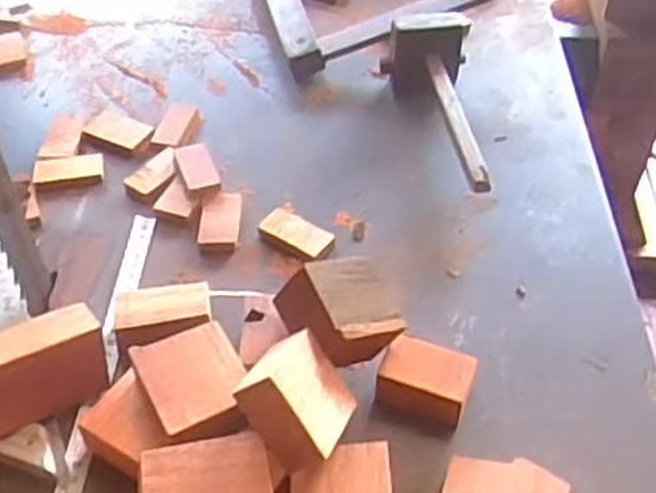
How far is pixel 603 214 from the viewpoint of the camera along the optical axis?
614mm

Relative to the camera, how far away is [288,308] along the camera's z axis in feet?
1.56

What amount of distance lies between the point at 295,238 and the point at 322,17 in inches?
13.94

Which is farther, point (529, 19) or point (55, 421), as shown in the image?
point (529, 19)

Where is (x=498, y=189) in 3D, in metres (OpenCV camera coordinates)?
(0.137, -0.046, 0.629)

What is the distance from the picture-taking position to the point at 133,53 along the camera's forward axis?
30.51 inches

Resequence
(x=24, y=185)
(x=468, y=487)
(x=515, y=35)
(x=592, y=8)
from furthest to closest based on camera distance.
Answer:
(x=592, y=8) → (x=515, y=35) → (x=24, y=185) → (x=468, y=487)

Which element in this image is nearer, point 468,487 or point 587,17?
point 468,487

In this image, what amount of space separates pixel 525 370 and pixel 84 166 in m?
0.39

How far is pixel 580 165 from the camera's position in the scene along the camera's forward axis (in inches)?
25.72

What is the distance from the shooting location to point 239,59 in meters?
0.77

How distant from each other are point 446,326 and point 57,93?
1.414 ft

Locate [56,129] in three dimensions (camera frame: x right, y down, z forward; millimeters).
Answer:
(-238, -103, 682)

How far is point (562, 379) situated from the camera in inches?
19.88

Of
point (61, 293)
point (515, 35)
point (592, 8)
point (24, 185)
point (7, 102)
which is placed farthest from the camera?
point (592, 8)

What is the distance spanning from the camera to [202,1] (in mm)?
846

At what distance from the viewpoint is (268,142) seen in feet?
2.22

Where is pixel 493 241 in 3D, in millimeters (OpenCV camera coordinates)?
(125, -4, 592)

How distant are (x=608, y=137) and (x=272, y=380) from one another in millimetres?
1280

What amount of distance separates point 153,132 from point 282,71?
0.15 m

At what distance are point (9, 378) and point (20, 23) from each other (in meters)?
0.50

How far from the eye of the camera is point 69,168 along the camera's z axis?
64.3 cm

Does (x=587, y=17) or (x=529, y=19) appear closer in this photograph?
(x=529, y=19)
